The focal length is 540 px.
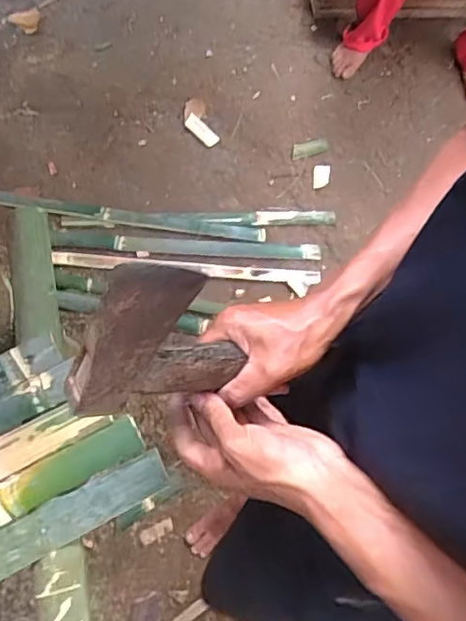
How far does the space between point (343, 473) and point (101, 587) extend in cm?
98.3

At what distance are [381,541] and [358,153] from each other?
1315 millimetres

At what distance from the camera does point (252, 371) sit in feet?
1.39

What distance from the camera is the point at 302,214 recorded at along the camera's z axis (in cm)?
146.6

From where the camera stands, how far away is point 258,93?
1.53m

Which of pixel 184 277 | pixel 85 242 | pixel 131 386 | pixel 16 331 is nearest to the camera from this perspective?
pixel 184 277

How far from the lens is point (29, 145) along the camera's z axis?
1455 mm

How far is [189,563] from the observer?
4.031ft

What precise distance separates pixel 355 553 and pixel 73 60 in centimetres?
161.3

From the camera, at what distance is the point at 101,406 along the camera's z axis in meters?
0.37

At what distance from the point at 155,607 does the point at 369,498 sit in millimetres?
984

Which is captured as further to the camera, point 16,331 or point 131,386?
point 16,331

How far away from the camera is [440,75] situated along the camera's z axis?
1.58m

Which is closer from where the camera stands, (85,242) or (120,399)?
(120,399)

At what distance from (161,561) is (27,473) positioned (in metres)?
0.77

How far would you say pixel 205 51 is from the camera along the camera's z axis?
155.9 cm

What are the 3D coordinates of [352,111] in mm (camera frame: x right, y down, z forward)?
(347, -587, 1547)

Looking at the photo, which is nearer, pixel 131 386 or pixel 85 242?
pixel 131 386

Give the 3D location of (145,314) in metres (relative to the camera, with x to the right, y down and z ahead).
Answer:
(-0.056, 0.001, 0.336)

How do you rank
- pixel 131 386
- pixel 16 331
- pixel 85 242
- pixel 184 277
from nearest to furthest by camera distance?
pixel 184 277, pixel 131 386, pixel 16 331, pixel 85 242

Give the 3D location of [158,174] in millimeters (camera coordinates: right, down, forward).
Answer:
(-213, -387, 1479)

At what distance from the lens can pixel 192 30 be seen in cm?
156.9

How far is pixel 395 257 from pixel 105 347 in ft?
0.78
